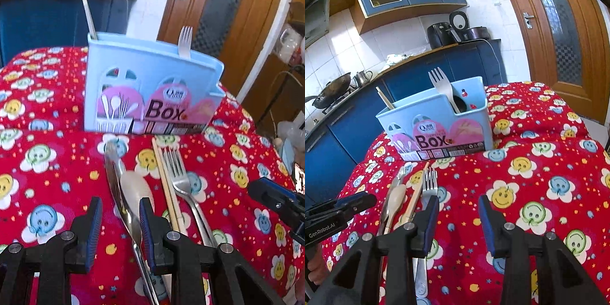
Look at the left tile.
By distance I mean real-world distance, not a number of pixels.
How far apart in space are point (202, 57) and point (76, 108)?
20.7cm

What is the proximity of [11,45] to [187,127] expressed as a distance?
686mm

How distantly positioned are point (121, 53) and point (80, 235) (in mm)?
155

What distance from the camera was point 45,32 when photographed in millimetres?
540

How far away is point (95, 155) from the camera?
0.601ft

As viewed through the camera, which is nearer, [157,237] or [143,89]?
[157,237]

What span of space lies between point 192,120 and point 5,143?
246mm

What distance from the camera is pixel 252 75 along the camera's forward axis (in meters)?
1.260

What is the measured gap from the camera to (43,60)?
0.986 feet

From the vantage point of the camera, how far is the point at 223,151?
0.258m

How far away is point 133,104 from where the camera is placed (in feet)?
0.629

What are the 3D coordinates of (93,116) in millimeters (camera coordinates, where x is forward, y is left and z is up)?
(196, 68, 43)

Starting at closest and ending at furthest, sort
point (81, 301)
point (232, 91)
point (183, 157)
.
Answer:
point (81, 301), point (183, 157), point (232, 91)

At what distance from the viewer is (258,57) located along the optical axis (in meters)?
1.164

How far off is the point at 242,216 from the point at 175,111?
0.156 m

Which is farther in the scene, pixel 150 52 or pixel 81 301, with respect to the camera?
pixel 150 52

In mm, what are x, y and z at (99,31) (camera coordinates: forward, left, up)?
(944, 319, 825)

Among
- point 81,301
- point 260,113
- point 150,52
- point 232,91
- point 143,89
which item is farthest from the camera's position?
point 232,91

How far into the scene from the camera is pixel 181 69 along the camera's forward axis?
6.88 inches

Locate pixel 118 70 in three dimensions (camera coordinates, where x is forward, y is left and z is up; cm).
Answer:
(16.0, 3.1, 8.2)

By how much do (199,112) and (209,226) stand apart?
148 millimetres

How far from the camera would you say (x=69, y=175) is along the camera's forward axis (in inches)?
6.21

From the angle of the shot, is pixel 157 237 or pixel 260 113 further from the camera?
pixel 260 113
